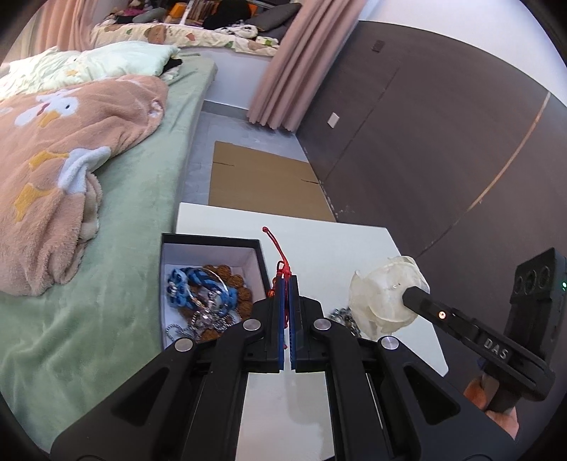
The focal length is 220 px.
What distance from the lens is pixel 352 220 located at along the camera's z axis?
1.09 meters

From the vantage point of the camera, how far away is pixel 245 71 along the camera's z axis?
4.239 feet

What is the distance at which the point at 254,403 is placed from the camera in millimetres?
166

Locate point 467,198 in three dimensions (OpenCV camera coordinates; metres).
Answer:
(0.634, -0.102, 0.546)

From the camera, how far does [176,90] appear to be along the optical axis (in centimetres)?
55.2

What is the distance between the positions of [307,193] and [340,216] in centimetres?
24.2

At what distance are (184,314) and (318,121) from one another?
158.3cm

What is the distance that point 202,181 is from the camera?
3.232 ft

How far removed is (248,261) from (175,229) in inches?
4.43

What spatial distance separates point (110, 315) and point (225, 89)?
5.536 ft

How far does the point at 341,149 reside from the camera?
121.0cm

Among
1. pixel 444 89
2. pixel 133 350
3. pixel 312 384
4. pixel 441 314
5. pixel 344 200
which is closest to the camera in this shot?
pixel 441 314

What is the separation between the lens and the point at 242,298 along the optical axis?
0.736ft

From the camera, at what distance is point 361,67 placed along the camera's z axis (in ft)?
3.40

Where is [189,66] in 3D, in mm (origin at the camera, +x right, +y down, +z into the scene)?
(-461, -790, 775)

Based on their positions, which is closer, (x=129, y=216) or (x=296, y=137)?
(x=129, y=216)

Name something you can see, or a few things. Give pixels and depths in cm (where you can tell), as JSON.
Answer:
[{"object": "blue braided bracelet", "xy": [184, 284]}, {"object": "black jewelry box", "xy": [213, 245], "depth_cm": 21.5}, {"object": "red string bracelet", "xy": [280, 264]}]

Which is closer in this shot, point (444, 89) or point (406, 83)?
point (444, 89)
